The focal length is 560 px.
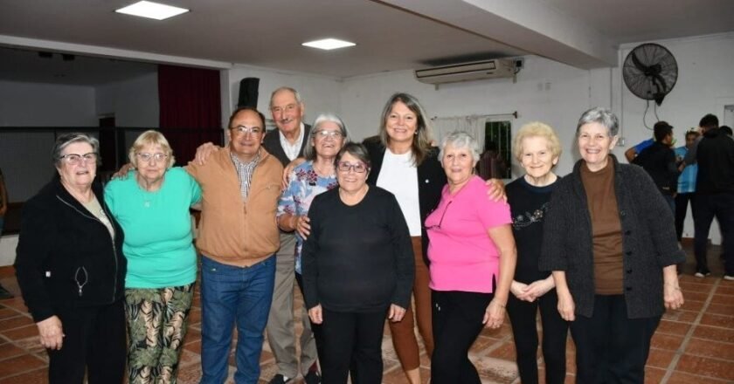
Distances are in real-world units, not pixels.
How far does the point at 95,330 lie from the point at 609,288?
6.63ft

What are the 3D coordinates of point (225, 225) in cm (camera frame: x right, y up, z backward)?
(-66, -16, -261)

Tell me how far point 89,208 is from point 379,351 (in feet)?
4.35

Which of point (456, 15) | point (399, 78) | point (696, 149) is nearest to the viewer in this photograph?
point (456, 15)

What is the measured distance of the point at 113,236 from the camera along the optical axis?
2.25 m

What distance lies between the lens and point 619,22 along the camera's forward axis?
22.2ft

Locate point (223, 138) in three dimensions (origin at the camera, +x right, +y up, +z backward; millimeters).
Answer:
(-2520, 942, -9812)

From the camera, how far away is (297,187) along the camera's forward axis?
2635 mm

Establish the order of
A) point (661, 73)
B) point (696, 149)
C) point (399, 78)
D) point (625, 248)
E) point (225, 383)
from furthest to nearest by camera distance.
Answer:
1. point (399, 78)
2. point (661, 73)
3. point (696, 149)
4. point (225, 383)
5. point (625, 248)

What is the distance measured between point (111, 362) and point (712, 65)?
817 centimetres

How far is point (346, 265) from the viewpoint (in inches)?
89.7

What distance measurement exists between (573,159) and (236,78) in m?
5.62

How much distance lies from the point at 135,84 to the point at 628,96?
9687mm

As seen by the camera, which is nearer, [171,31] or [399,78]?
[171,31]

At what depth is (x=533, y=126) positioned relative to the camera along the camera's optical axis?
2.36 m

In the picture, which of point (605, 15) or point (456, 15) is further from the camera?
point (605, 15)

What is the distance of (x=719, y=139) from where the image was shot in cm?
588

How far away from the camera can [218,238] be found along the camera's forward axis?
261 cm

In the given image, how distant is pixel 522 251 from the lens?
2.34m

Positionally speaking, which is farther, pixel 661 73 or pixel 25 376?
pixel 661 73

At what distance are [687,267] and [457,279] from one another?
5167 millimetres

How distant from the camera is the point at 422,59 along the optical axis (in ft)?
30.1

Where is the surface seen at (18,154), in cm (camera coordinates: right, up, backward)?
(-595, 63, -956)
